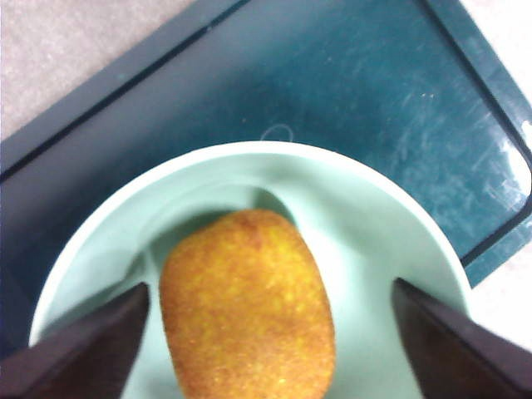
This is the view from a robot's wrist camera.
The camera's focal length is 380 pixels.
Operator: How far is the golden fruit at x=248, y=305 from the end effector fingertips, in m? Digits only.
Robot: 0.015
